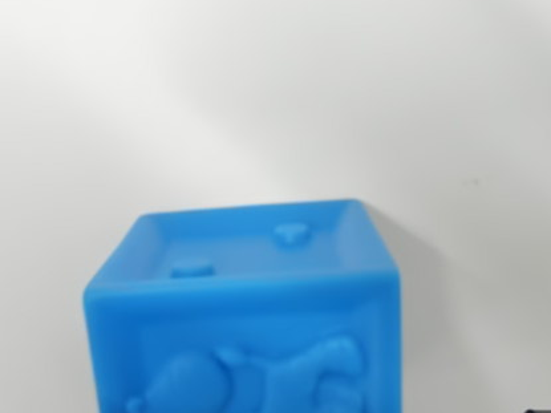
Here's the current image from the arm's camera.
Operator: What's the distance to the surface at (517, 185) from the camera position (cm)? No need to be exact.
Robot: 16 cm.
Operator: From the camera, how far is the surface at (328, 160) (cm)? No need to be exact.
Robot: 16 cm.
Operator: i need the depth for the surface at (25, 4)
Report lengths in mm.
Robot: 147 mm.
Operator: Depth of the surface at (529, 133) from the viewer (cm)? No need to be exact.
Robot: 16 cm.
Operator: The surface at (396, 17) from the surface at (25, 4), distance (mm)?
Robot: 80 mm.
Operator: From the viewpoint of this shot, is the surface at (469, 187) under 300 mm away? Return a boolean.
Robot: True
